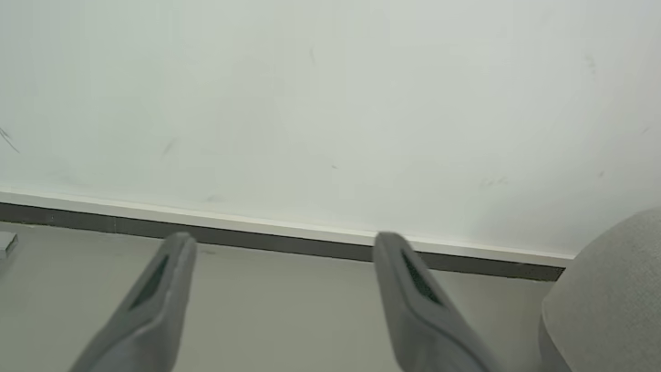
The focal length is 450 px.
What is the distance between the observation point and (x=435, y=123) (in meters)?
0.75

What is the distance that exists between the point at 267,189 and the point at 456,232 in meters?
0.37

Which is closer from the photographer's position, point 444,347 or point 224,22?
point 444,347

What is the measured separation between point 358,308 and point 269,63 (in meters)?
0.43

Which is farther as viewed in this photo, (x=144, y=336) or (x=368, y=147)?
(x=368, y=147)

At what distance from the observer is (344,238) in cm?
83.3

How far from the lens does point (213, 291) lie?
71.3cm

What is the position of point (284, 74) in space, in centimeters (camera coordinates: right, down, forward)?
(-7.0, -16.6, 66.7)

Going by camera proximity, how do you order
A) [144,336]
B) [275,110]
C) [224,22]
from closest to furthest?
[144,336]
[224,22]
[275,110]

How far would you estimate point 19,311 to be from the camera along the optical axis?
0.58 m

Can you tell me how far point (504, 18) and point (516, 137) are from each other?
0.654ft

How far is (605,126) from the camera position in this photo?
791 millimetres

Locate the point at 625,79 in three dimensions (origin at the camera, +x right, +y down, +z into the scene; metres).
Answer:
(0.457, -0.164, 0.751)

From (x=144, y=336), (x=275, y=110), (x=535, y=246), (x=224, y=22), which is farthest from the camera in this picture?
(x=535, y=246)

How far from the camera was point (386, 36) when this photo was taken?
0.66 meters

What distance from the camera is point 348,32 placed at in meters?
0.65

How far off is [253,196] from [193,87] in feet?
0.70

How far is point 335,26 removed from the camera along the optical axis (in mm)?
643

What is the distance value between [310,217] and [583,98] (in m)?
0.48

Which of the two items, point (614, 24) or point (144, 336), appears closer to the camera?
point (144, 336)

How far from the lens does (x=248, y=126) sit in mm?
700

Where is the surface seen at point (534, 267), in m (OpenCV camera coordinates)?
(0.410, 0.167, 0.944)

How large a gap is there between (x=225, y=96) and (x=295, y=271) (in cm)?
33.8
